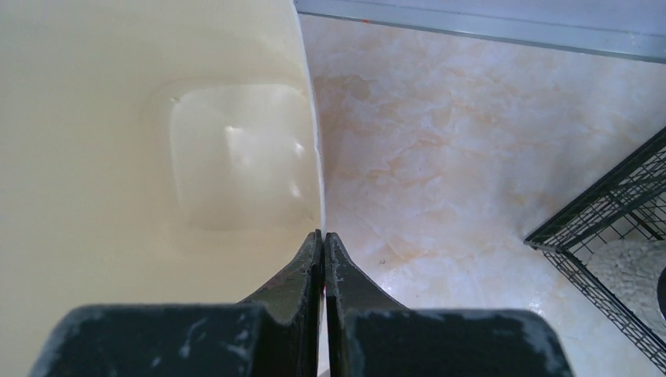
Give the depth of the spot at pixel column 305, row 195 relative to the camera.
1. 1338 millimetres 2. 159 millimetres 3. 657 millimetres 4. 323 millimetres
4
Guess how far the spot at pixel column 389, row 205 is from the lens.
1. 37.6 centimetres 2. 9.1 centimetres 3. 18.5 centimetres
1
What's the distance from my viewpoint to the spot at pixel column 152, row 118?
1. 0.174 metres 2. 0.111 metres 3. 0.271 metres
3
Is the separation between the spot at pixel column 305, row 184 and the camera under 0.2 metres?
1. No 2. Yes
1
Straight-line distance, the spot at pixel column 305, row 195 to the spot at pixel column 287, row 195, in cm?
1.6 centimetres
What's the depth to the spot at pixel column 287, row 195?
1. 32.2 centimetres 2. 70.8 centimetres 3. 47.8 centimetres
1
